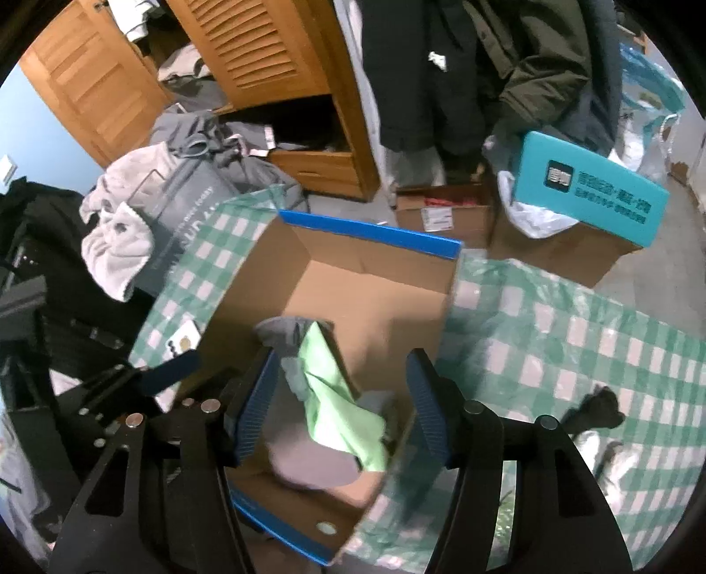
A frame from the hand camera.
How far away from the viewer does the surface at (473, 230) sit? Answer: around 66.0 centimetres
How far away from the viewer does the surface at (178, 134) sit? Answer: around 63.1 centimetres
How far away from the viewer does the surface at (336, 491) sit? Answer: around 24.6 centimetres
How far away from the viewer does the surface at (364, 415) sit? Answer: around 24.2 centimetres
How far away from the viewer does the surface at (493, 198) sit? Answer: around 59.2 centimetres
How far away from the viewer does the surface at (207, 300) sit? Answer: around 44.8 centimetres
